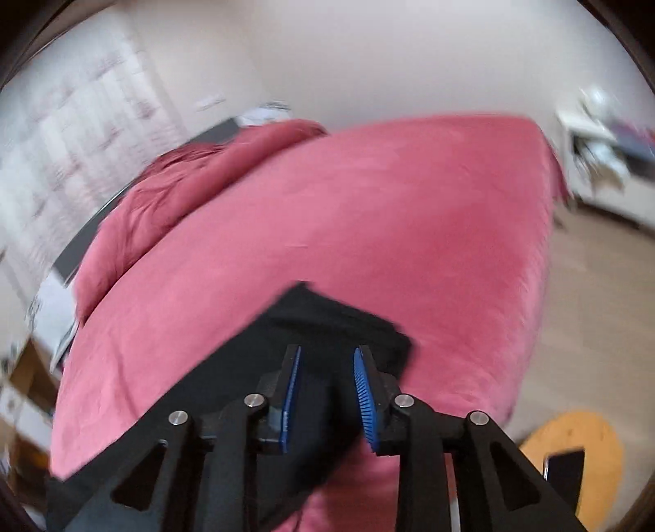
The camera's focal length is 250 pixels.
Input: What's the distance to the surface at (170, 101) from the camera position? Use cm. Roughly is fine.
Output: About 127 cm.
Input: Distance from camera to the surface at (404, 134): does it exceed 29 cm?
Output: Yep
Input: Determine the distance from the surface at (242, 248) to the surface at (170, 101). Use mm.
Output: Somewhere around 1917 mm.
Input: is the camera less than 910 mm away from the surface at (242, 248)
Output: Yep
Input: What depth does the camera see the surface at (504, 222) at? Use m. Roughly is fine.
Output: The depth is 0.23 m.
